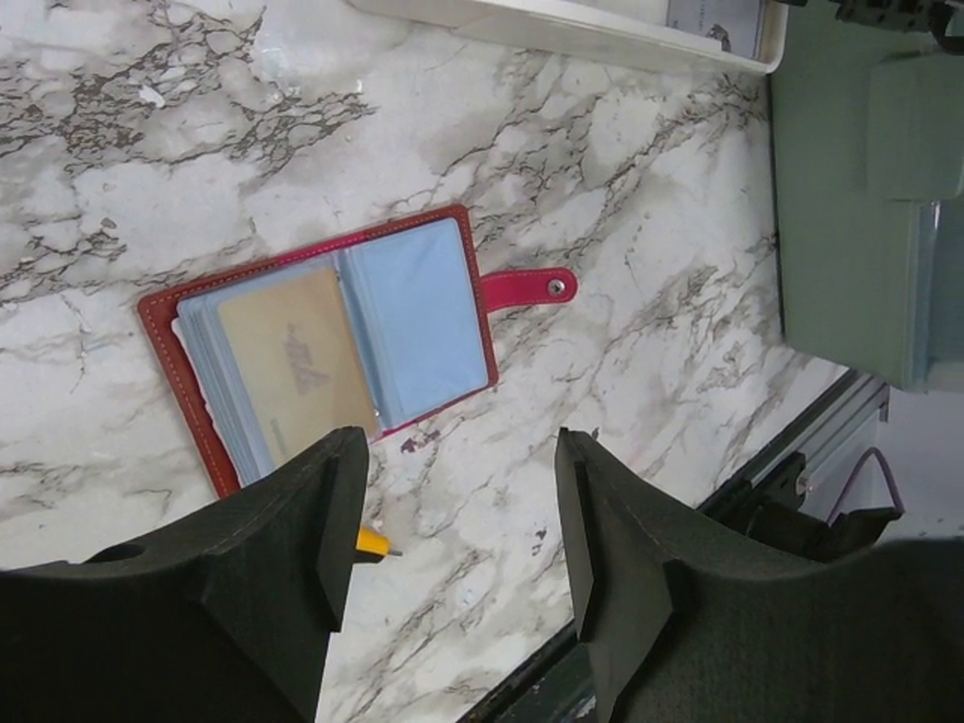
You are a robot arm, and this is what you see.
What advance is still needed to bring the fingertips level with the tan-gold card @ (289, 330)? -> Roughly 9.6 centimetres ahead of the tips.
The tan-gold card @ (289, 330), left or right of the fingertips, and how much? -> Roughly 7.9 centimetres left.
